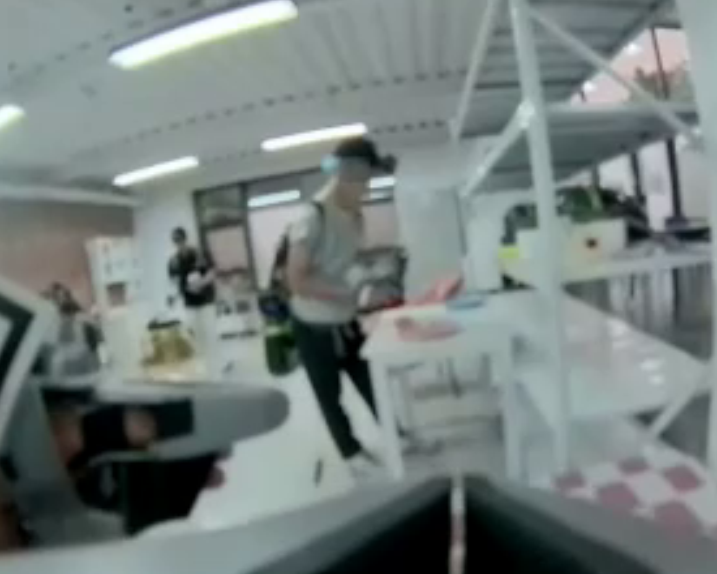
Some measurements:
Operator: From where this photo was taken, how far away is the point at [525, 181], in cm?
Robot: The camera is separated from the point at [525, 181] by 200.8 centimeters.
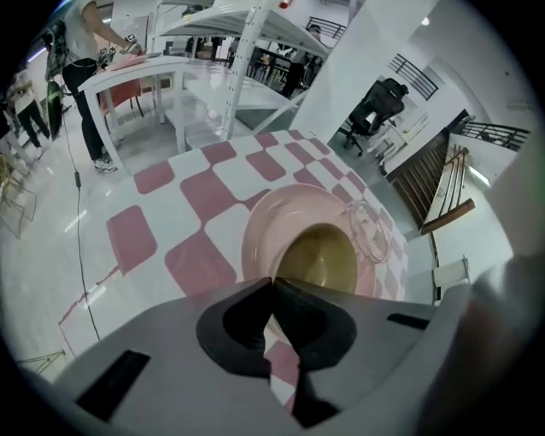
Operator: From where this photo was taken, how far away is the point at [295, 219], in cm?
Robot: The camera is separated from the point at [295, 219] by 21.8 centimeters.
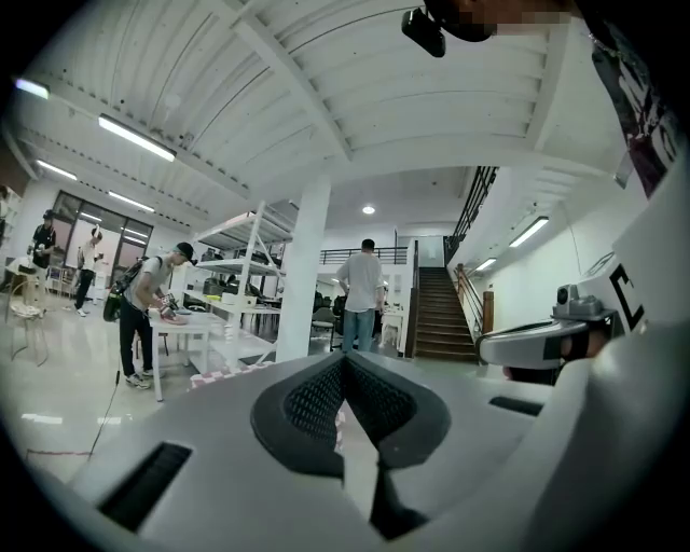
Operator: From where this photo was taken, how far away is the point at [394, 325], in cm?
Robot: The camera is separated from the point at [394, 325] by 339.6 centimeters.
